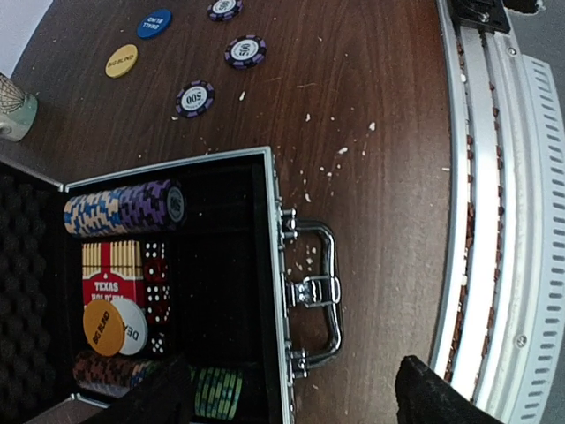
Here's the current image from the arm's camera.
Prompt: Should the end effector go left or right so it's aligned with the orange Big Blind button located at (102, 322)? Return JSON.
Response: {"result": "left"}

Prompt: Please report the distance between the lens and the orange Big Blind button located at (102, 322). Report lengths in inches. Return JSON.
Response: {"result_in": 7.8}

